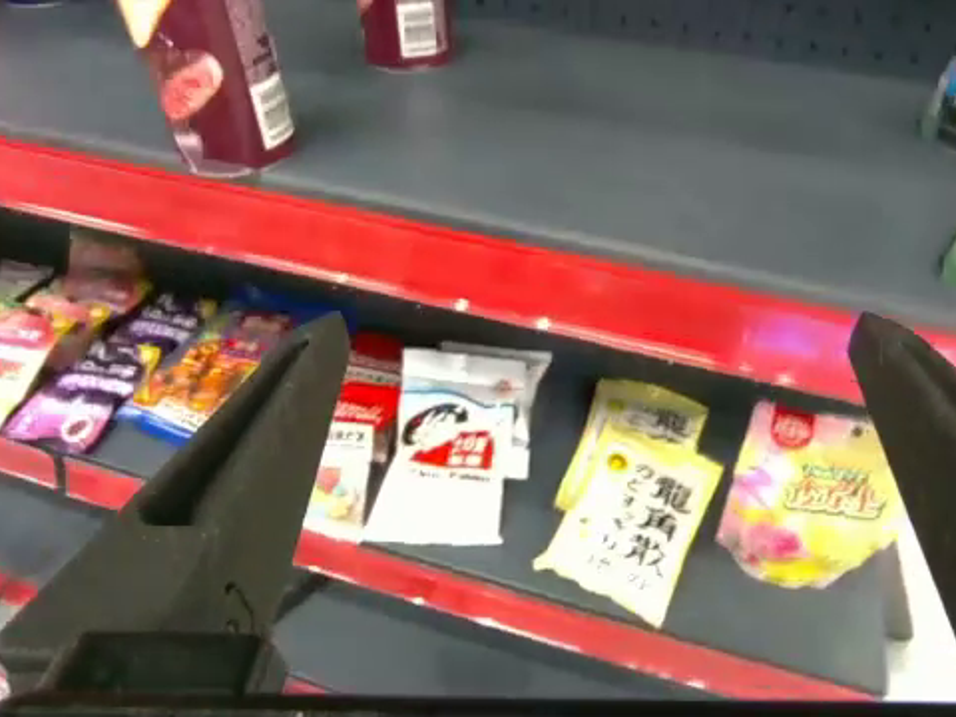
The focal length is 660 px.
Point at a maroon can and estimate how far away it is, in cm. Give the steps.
Location: (200, 38)
Opposite edges: (159, 93), (276, 60)
Span in the image = √((276 - 159)² + (93 - 60)²) = 122 px
True span ≈ 5.8 cm
Depth = focal length · true span / span in the image = 660 · 5.8 / 122 = 31.4 cm
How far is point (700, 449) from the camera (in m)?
0.742
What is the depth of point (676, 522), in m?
0.670
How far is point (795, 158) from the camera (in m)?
0.400
